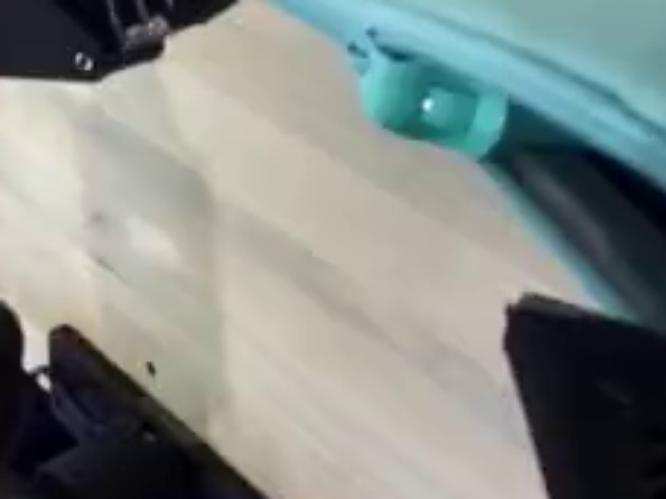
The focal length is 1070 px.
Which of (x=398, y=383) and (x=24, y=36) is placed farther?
(x=398, y=383)

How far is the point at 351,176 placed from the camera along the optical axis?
398 mm

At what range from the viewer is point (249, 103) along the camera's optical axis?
1.390 feet

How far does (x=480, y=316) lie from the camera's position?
378 mm

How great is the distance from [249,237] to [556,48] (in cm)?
26.3

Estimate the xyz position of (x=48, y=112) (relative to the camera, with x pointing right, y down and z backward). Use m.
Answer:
(-0.146, -0.070, -0.537)

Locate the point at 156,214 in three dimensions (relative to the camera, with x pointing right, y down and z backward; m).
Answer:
(-0.084, -0.017, -0.500)

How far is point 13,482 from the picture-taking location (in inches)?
19.63

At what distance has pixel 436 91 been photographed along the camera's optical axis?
0.227 m

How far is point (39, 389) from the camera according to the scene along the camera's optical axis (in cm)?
63.8

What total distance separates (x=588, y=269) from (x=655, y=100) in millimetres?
43

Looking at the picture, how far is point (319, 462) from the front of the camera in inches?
18.82

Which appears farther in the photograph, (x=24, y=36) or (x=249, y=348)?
(x=249, y=348)

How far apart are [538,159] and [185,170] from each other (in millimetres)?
263

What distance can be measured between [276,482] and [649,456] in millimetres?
382

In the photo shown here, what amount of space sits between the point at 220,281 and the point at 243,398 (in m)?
0.060

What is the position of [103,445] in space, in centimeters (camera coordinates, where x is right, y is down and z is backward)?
(-11.7, 10.0, -53.9)

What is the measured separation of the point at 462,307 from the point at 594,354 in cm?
21.8

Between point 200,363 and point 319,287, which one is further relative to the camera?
point 200,363

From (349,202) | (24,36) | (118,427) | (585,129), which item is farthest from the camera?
(118,427)

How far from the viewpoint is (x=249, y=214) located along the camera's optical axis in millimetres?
449

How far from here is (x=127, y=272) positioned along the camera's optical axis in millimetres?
536

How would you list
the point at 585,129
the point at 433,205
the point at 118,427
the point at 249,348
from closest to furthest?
1. the point at 585,129
2. the point at 433,205
3. the point at 249,348
4. the point at 118,427
